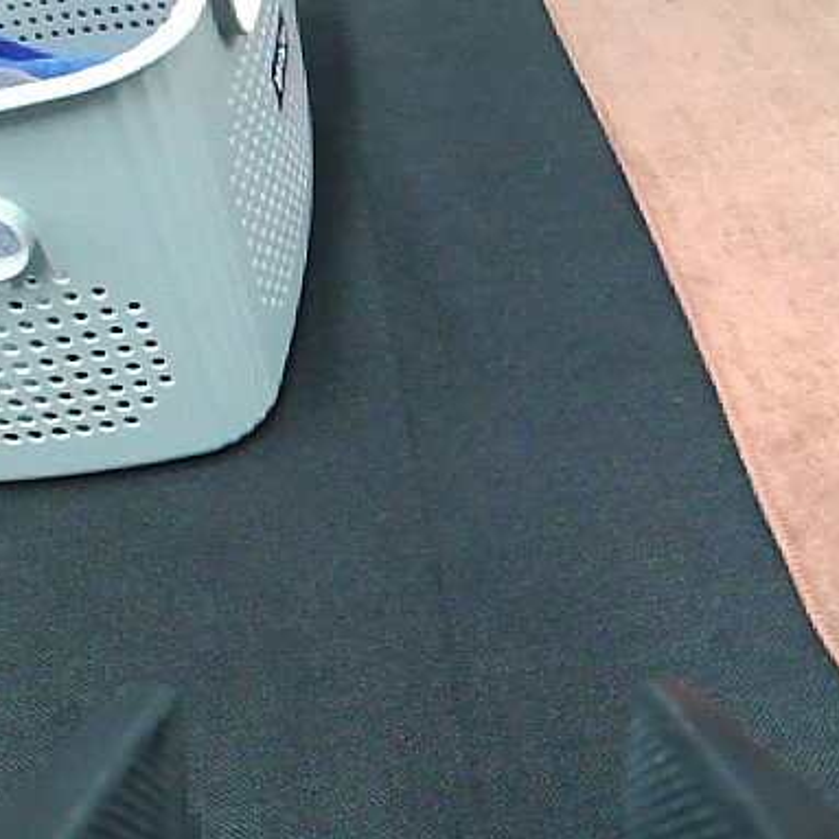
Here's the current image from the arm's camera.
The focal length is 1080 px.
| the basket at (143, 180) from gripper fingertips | 28.3 centimetres |
